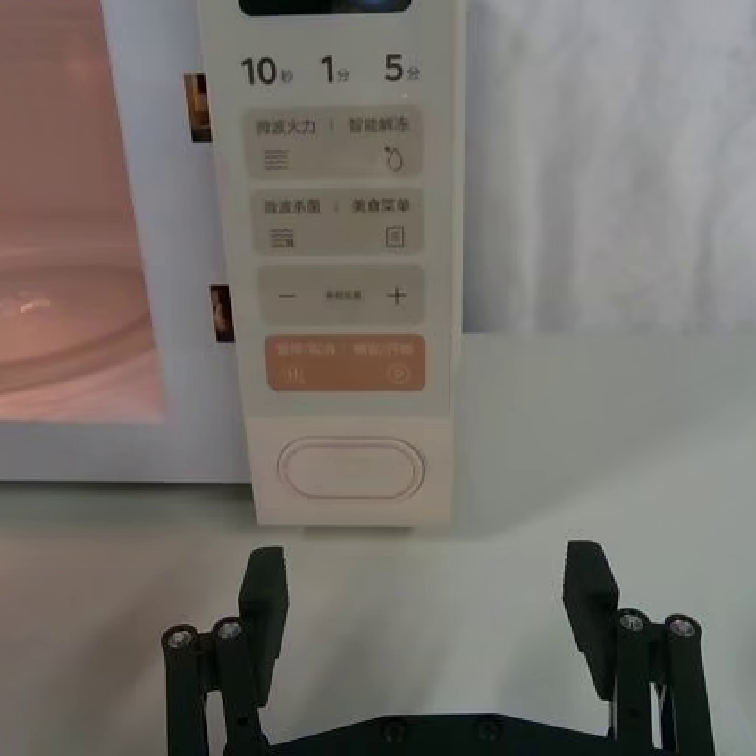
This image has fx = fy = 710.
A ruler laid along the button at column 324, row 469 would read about 5.6 cm.
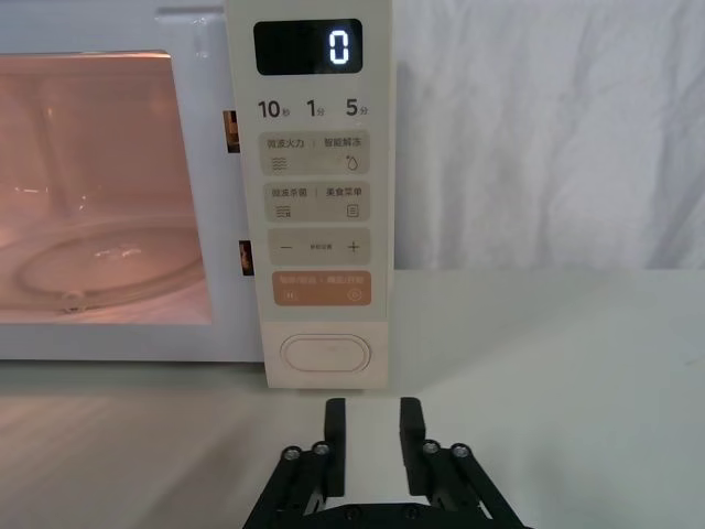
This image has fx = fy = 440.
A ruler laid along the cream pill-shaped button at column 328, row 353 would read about 5.6 cm.
